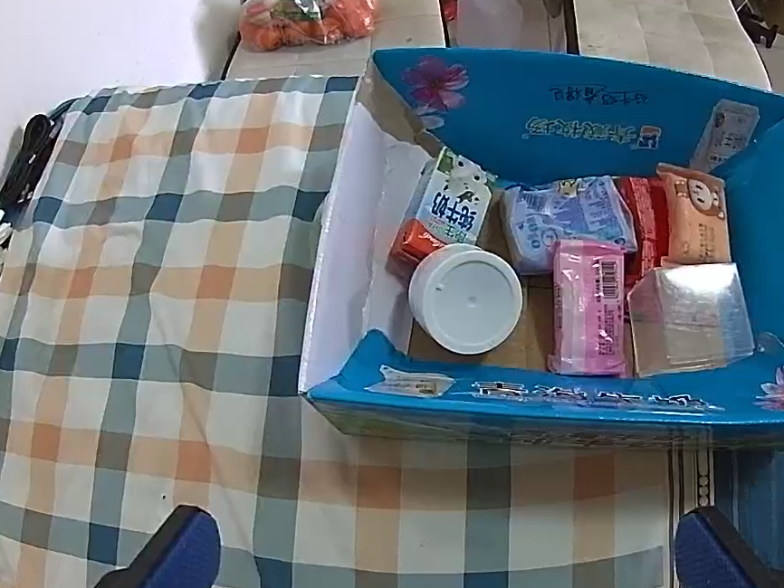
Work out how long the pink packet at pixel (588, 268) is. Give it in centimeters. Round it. 9 centimeters or so.
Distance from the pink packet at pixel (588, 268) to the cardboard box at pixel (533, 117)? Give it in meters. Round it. Estimated: 0.12 meters.
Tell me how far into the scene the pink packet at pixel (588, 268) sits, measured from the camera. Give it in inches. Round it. 14 inches or so.
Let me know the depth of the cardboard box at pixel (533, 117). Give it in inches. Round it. The depth is 15 inches.
